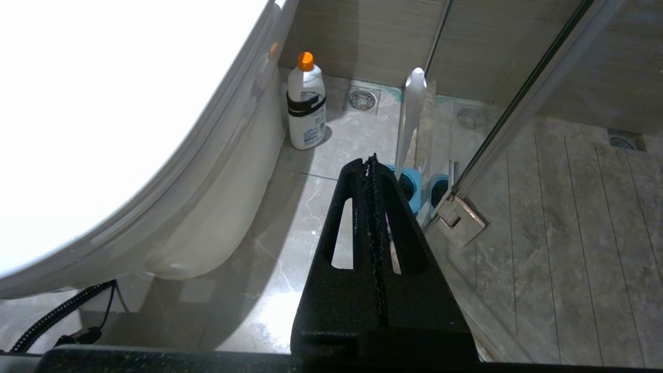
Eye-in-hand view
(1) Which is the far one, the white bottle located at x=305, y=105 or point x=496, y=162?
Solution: The white bottle located at x=305, y=105
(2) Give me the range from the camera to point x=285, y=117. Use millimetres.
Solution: 830 mm
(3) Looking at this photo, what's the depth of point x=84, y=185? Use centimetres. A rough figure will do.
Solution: 31 cm
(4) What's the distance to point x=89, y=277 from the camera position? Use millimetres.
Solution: 340 mm
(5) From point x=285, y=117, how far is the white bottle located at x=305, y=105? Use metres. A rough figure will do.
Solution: 0.13 m
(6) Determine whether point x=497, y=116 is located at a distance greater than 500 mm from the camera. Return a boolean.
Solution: False
